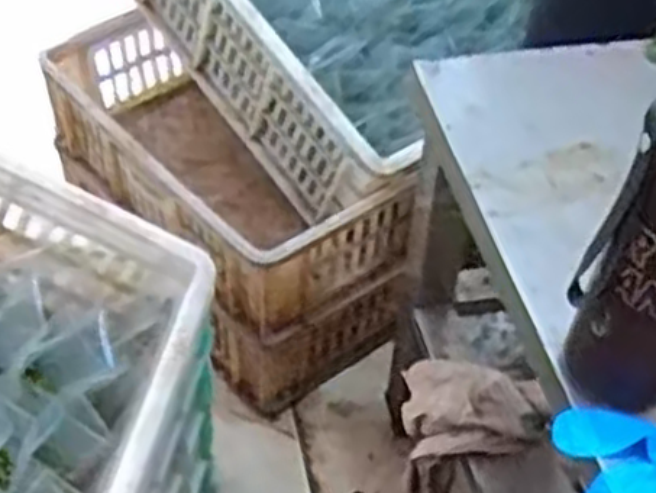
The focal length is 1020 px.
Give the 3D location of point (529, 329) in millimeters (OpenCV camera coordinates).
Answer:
(122, 50, 613)

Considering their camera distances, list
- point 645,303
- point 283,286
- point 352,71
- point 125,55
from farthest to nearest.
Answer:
point 125,55 → point 352,71 → point 283,286 → point 645,303

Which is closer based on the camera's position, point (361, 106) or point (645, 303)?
point (645, 303)

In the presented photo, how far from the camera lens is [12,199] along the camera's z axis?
77.6 cm

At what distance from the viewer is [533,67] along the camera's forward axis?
77.7 cm

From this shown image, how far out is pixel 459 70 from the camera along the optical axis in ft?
2.559

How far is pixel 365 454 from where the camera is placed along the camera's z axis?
1.050 metres

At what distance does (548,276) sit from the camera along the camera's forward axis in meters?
0.616

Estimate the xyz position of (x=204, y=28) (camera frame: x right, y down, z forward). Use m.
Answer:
(-0.129, -0.228, 1.074)

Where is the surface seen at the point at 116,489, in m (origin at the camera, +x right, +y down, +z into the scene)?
(-0.135, 0.155, 0.645)

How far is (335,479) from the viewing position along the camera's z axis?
40.66 inches

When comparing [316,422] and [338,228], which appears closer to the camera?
[338,228]

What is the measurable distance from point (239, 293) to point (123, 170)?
0.646ft

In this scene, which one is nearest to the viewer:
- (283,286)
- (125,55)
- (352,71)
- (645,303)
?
(645,303)

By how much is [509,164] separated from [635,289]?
0.223 metres

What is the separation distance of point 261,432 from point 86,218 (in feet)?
1.173

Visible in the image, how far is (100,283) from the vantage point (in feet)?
2.701

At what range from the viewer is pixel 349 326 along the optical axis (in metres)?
1.085

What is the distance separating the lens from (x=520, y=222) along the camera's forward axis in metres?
0.655

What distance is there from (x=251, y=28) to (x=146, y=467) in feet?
1.527

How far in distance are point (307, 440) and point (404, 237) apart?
0.761ft

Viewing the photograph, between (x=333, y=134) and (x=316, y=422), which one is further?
(x=316, y=422)

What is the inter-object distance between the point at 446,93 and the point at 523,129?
0.210ft
